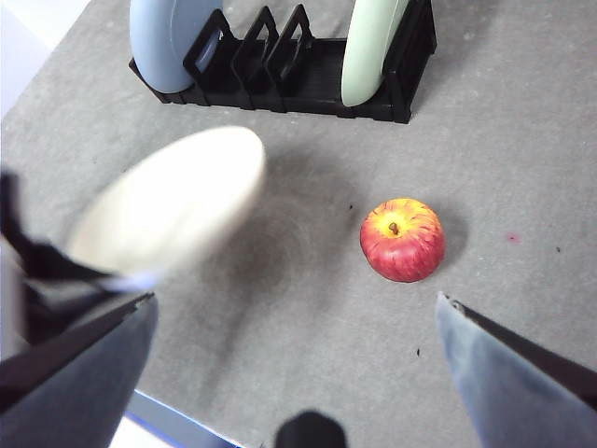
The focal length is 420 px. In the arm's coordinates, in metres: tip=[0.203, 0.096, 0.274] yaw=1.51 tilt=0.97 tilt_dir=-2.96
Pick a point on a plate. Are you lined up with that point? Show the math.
Plate: at (173, 210)
Spot straight below the gripper: (411, 417)
Gap right in the image ≈ -0.197 m
Gap up in the image ≈ 0.182 m
Image right, in the arm's axes = (cos(yaw), sin(yaw)) = (cos(1.51), sin(1.51)) = (0.061, 0.998)
Image up, in the arm's axes = (-sin(yaw), cos(yaw)) = (-0.998, 0.061)
Move = gap right · image right + gap up · image up = -0.197 · (0.061, 0.998) + 0.182 · (-0.998, 0.061) = (-0.194, -0.186) m
Goal = tip + move = (0.203, 0.096) + (-0.194, -0.186) = (0.009, -0.090) m
Length of the move = √((-0.194)² + (-0.186)²) = 0.269 m
Lined up (within 0.02 m)? 0.269 ≥ 0.02, so no
